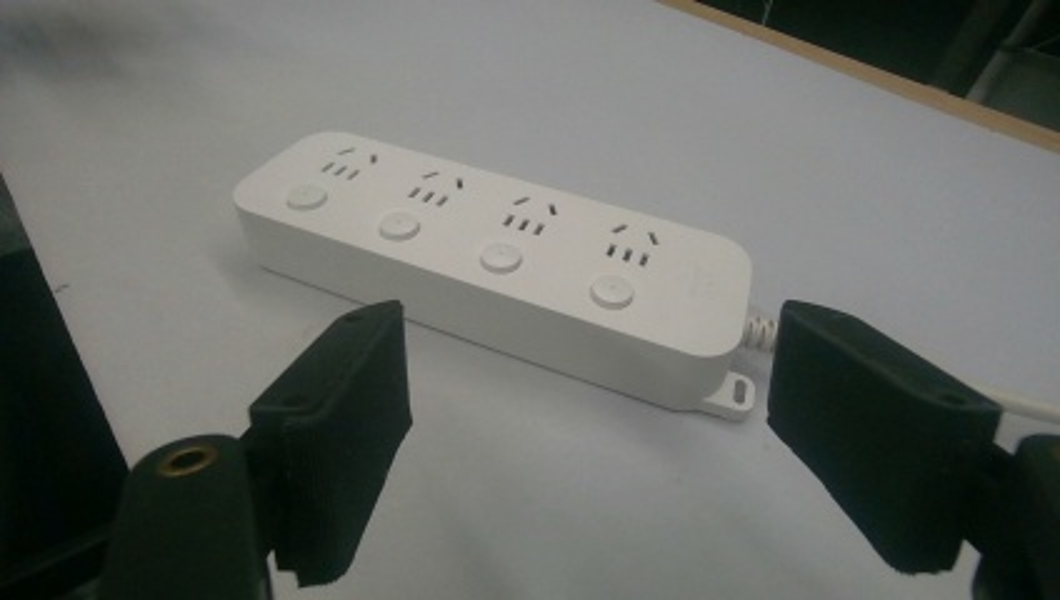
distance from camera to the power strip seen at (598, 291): 18.7 centimetres.
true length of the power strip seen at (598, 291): 19.7 centimetres.
